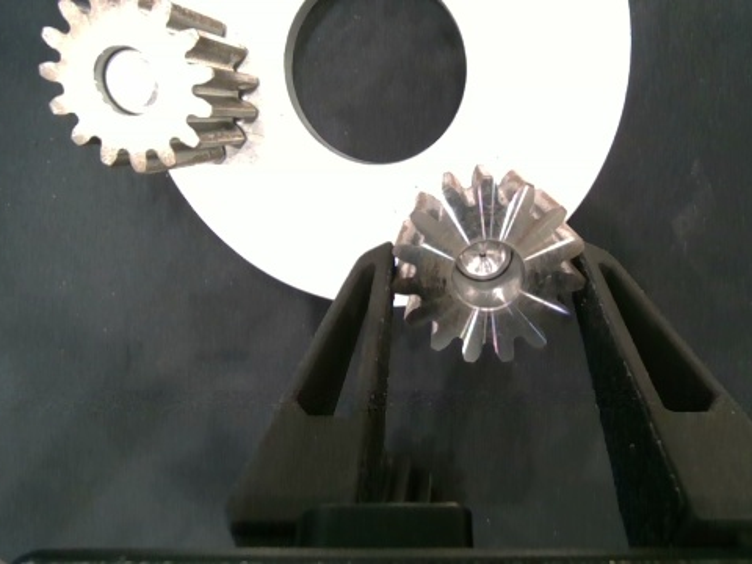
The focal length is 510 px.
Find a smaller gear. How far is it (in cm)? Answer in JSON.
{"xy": [488, 245], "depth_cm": 10.5}
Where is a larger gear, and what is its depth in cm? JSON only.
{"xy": [174, 132], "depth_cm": 12.4}
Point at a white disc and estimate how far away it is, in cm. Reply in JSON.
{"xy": [300, 206], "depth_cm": 15.6}
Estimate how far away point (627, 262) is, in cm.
15.8
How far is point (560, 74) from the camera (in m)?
0.140
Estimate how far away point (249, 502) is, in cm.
6.4
